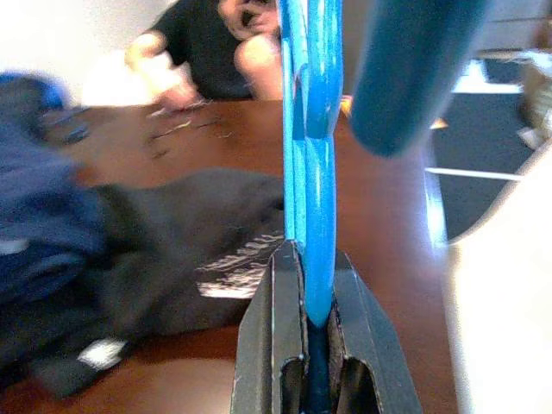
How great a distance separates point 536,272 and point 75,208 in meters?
0.48

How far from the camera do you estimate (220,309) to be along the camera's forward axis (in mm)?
239

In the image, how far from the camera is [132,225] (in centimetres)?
29.4

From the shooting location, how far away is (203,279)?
234 millimetres

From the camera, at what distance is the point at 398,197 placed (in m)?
0.38

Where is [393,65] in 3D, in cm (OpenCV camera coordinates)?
(3.4, -3.8, 9.8)

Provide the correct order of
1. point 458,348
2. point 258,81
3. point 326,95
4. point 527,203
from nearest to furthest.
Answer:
point 326,95, point 458,348, point 527,203, point 258,81

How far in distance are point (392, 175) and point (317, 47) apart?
37.6cm

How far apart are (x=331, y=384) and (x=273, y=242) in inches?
6.40

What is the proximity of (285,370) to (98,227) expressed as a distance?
0.26 metres

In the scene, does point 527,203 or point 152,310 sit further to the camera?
point 527,203

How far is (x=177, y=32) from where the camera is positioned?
39.64 inches

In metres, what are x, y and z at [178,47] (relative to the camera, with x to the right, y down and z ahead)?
(-0.277, -0.446, 1.018)

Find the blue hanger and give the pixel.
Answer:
(310, 165)

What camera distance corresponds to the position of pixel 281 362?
0.06 m

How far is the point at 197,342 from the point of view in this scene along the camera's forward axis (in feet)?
0.84

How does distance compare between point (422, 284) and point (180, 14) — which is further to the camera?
point (180, 14)

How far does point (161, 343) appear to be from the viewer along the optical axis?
0.26 metres
